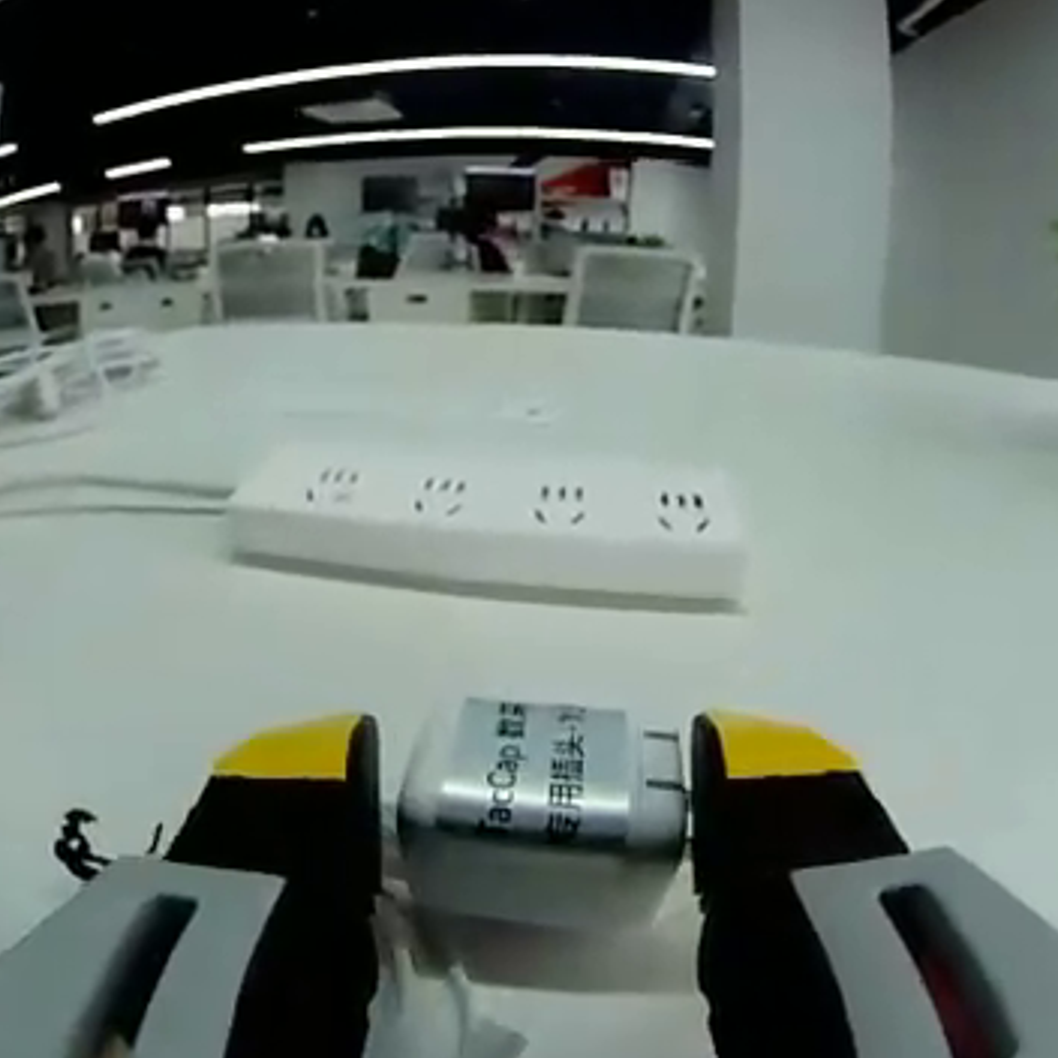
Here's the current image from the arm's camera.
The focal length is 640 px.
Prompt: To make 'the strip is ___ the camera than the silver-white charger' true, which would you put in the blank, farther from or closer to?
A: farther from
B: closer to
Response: A

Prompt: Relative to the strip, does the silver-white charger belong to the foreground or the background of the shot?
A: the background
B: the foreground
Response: B

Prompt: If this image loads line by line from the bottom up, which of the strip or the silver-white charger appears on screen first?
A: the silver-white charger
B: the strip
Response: A

